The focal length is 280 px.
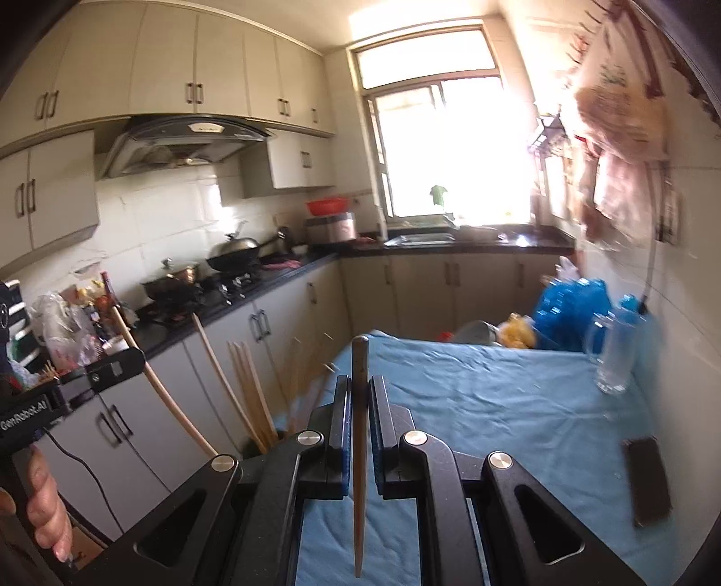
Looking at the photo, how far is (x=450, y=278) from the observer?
149.4 cm

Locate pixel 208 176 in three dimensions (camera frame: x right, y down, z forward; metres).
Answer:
(-0.914, -0.841, 1.405)

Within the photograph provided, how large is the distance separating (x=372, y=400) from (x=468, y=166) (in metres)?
2.13

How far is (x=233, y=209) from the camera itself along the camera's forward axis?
1.62m

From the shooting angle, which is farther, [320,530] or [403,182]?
[403,182]

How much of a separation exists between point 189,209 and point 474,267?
1657 mm

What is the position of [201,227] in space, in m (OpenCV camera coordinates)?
(-0.918, -0.501, 1.418)

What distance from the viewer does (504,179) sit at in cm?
161.3

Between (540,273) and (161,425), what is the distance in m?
1.85

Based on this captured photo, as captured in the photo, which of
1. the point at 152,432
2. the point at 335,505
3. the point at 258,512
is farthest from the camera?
the point at 152,432

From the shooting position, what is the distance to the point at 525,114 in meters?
1.26

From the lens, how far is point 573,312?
1.999 ft

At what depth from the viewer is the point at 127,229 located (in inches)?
39.38

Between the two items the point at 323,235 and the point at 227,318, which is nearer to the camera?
the point at 227,318

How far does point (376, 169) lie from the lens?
2.02 meters

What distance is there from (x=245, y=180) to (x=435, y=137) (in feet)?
4.71

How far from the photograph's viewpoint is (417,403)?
0.48m

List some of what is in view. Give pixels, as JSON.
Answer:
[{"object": "glass mug", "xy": [613, 356]}, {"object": "dark holder", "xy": [266, 444]}, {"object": "dark phone", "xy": [646, 478]}]
